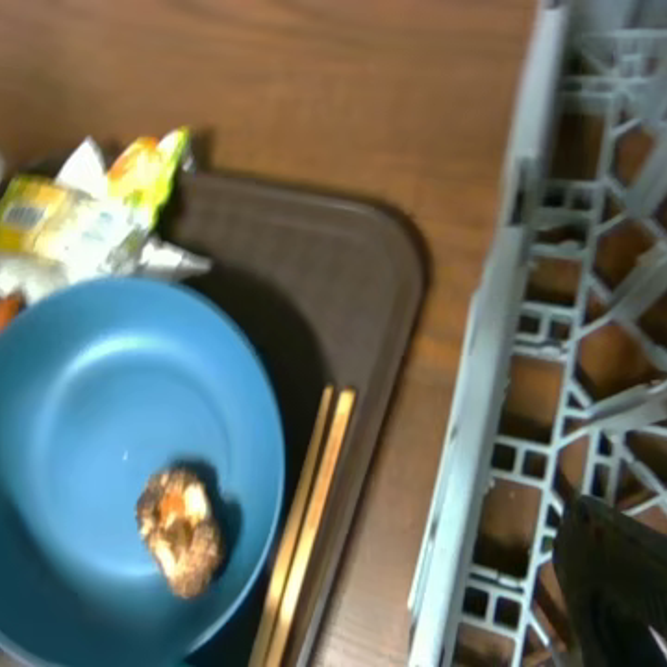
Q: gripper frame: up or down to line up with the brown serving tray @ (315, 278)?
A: Go down.
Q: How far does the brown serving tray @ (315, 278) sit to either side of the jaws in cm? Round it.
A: About 4 cm to the right.
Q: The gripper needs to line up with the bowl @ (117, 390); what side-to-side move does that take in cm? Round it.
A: Maybe 8 cm to the left.
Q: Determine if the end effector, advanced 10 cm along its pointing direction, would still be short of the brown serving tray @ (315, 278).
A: Yes.
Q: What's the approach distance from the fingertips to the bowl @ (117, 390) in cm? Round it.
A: Estimated 25 cm.
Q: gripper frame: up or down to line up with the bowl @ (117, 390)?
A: Go down.
